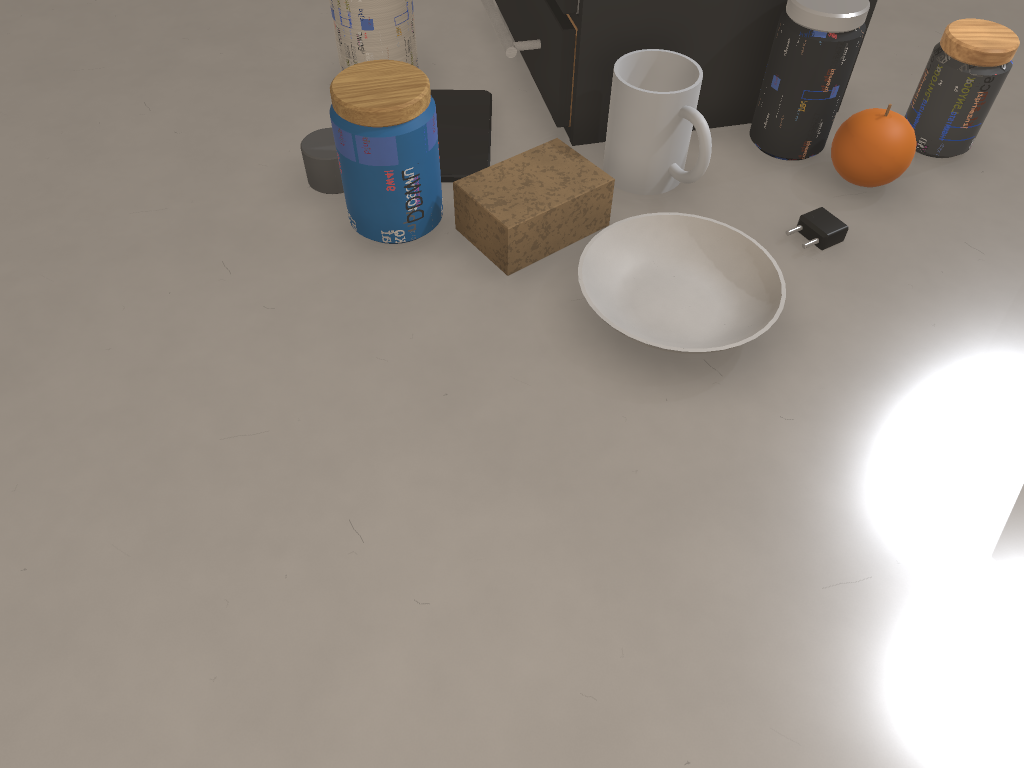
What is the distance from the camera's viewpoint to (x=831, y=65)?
0.654 metres

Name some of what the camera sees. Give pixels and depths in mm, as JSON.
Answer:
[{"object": "mug", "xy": [654, 122], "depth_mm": 641}]

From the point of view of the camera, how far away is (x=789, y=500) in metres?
0.494

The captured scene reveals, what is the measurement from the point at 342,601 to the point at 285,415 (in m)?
0.144

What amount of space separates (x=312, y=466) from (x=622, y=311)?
0.824ft

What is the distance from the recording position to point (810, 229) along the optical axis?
0.646 meters

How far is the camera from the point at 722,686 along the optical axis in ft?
1.374

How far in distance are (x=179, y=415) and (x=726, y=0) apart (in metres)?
0.548

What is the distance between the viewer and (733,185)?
705 millimetres

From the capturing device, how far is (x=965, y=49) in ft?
2.170

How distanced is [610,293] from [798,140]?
0.841 feet

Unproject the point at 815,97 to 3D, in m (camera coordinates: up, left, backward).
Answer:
(0.244, -0.258, -0.676)

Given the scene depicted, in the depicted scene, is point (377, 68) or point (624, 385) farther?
point (377, 68)

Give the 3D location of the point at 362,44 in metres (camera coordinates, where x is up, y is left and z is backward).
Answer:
(0.322, 0.142, -0.755)

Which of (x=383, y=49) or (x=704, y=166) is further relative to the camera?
(x=383, y=49)

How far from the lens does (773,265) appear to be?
590mm

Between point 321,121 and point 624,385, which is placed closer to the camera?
point 624,385

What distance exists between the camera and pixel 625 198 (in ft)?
2.269
